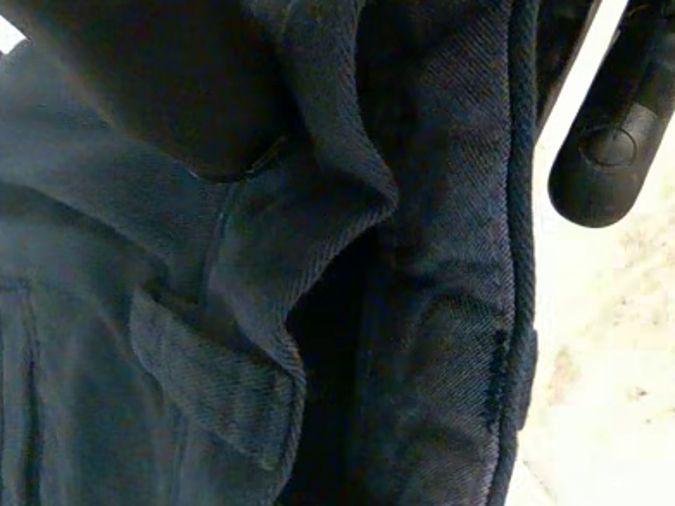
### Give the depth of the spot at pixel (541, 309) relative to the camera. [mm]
757 mm.

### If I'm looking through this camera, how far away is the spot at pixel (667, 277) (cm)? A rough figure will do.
68 cm.

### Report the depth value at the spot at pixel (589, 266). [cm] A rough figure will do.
73 cm.

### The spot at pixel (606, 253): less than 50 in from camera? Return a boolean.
True

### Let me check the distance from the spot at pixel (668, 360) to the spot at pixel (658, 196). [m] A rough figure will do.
0.17 m.

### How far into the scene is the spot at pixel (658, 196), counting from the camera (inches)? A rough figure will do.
27 in.

